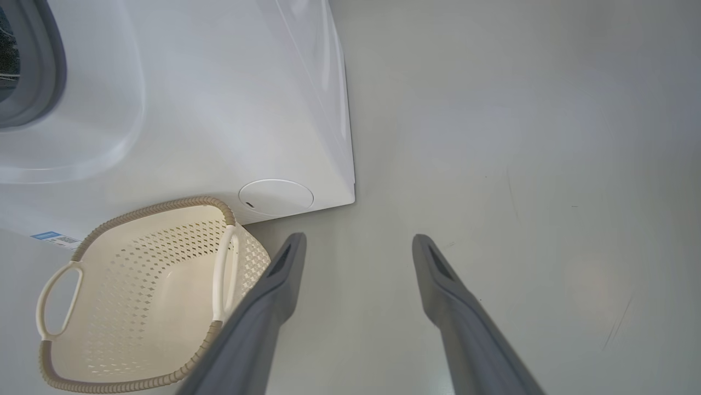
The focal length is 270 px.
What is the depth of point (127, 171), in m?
0.307
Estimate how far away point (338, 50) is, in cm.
53.1
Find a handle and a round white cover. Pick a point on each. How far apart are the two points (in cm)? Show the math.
Handle: pixel (55, 296), depth ≈ 34.6 cm
Round white cover: pixel (276, 196), depth ≈ 37.9 cm
Gap across the image ≈ 33.4 cm
Depth gap = 37.9 - 34.6 = 3.3 cm
Distance = sqrt(gap across the image^2 + depth gap^2) = sqrt(33.4^2 + 3.3^2) = 33.6 cm
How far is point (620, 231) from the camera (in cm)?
31.2
